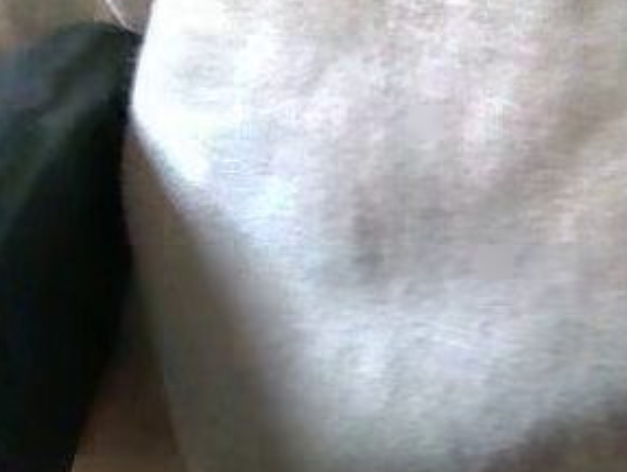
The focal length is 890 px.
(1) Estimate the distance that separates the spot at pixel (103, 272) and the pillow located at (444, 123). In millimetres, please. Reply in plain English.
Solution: Measured in 3D, the distance from the spot at pixel (103, 272) to the pillow located at (444, 123) is 32 millimetres.
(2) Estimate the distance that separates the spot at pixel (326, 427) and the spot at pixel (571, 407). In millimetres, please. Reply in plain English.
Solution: Measured in 3D, the distance from the spot at pixel (326, 427) to the spot at pixel (571, 407) is 20 millimetres.
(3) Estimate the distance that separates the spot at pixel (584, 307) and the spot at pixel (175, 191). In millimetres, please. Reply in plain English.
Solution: Measured in 3D, the distance from the spot at pixel (584, 307) to the spot at pixel (175, 191) is 34 millimetres.
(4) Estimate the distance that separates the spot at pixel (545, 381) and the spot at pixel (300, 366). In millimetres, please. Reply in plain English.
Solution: Measured in 3D, the distance from the spot at pixel (545, 381) to the spot at pixel (300, 366) is 19 millimetres.
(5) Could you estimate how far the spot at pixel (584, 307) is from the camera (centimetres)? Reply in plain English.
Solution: Seen from the camera, the spot at pixel (584, 307) lies at a depth of 7 centimetres.
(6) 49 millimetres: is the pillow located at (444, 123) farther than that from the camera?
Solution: yes
